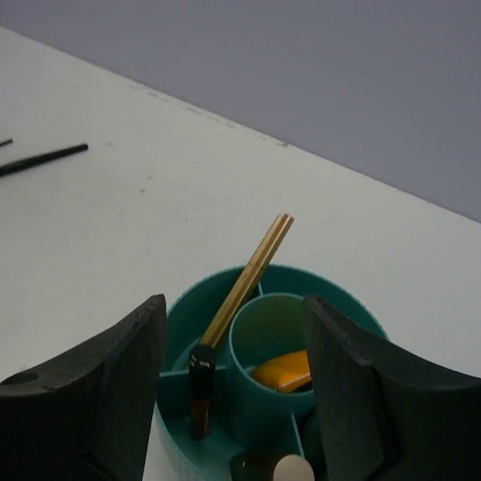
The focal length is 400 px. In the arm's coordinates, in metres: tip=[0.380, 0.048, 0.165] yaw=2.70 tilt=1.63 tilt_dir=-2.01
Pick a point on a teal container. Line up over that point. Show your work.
Teal container: at (255, 416)
Spot straight below the gripper: (211, 449)
Offset right in the picture: about 0.020 m
Offset up in the picture: about -0.004 m
Picture right, in the arm's axes = (cos(yaw), sin(yaw)) = (cos(2.70), sin(2.70)) = (-0.904, 0.427)
Picture up, in the arm's axes = (-sin(yaw), cos(yaw)) = (-0.427, -0.904)
Move = offset right * picture right + offset up * picture up = 0.020 * (-0.904, 0.427) + (-0.004) * (-0.427, -0.904) = (-0.016, 0.012) m
Target = tip + move = (0.380, 0.048) + (-0.016, 0.012) = (0.364, 0.060) m
Length of the move = sqrt((-0.016)^2 + 0.012^2) = 0.02000 m
Lined up before the move (within 0.02 m)? 0.02000 >= 0.02, so no
